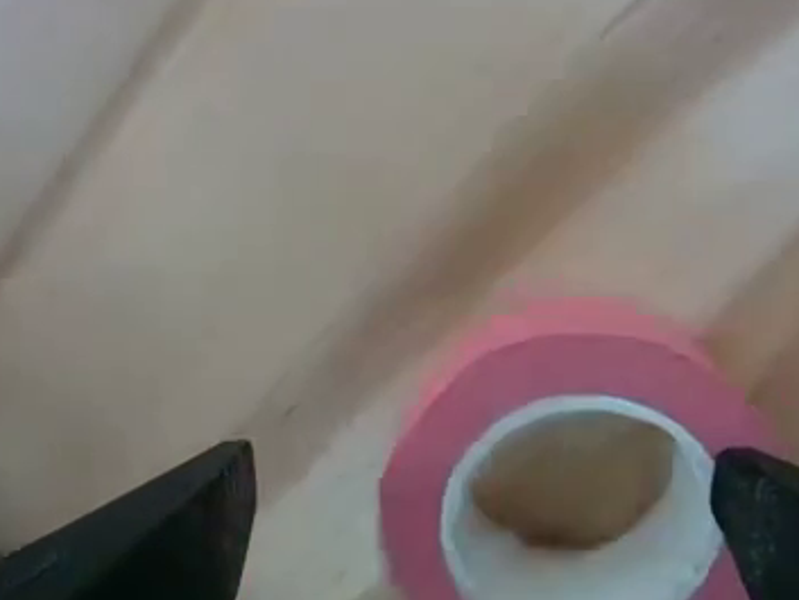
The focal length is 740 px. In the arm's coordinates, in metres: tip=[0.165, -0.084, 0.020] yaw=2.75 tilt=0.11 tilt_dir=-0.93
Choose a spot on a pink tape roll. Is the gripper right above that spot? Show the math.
Pink tape roll: at (566, 503)
Going straight down, the gripper lands at: (493, 461)
Gap right in the picture ≈ 0.015 m
Gap up in the picture ≈ -0.021 m
Picture right, in the arm's axes = (cos(yaw), sin(yaw)) = (cos(2.75), sin(2.75)) = (-0.924, 0.382)
Picture up, in the arm's axes = (-sin(yaw), cos(yaw)) = (-0.382, -0.924)
Move = gap right × picture right + gap up × picture up = 0.015 × (-0.924, 0.382) + (-0.021) × (-0.382, -0.924) = (-0.006, 0.025) m
New position = tip + move = (0.165, -0.084) + (-0.006, 0.025) = (0.159, -0.059) m
Length of the move = √((-0.006)² + 0.025²) = 0.026 m
Lined up (within 0.02 m)? 0.026 ≥ 0.02, so no
